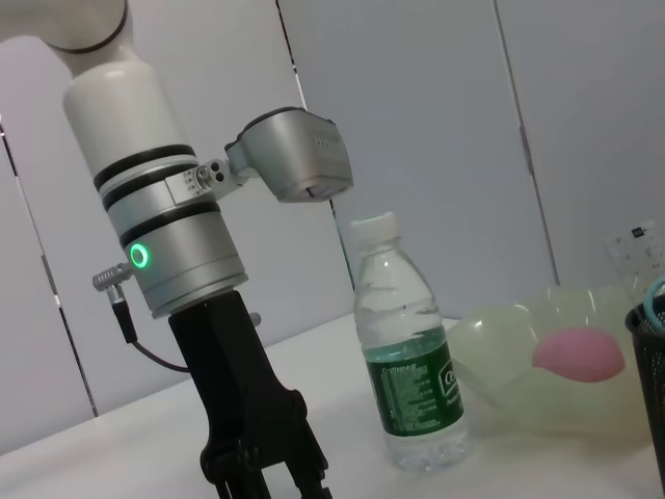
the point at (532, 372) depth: 40 cm
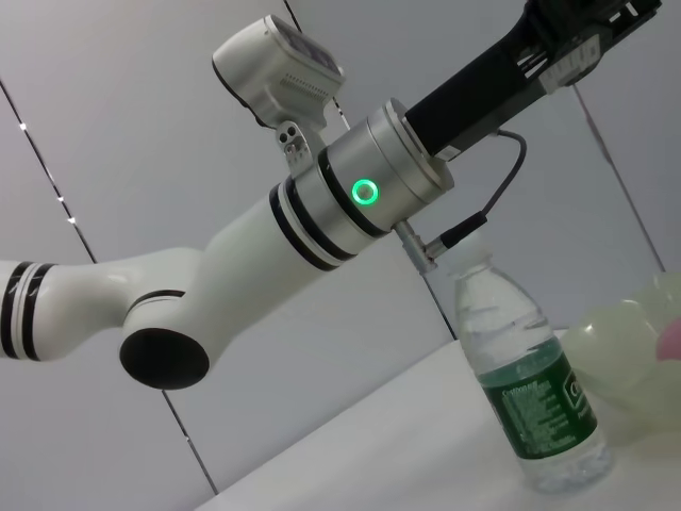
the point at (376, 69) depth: 85 cm
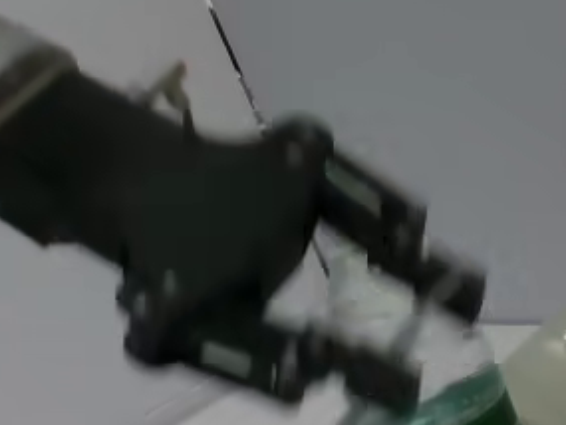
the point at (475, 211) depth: 82 cm
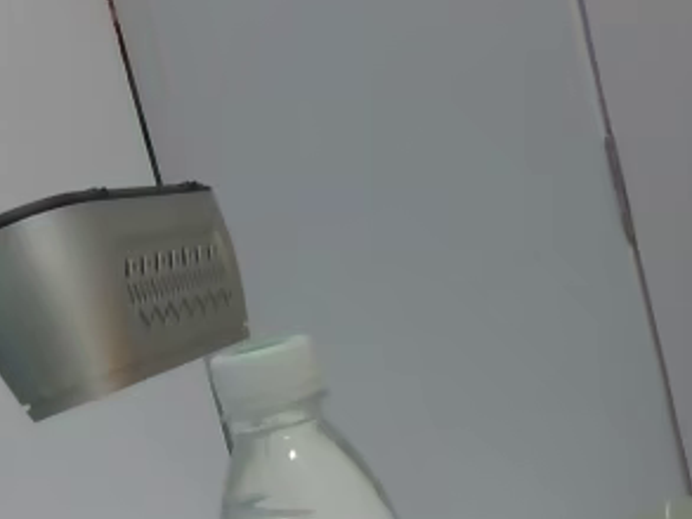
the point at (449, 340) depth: 75 cm
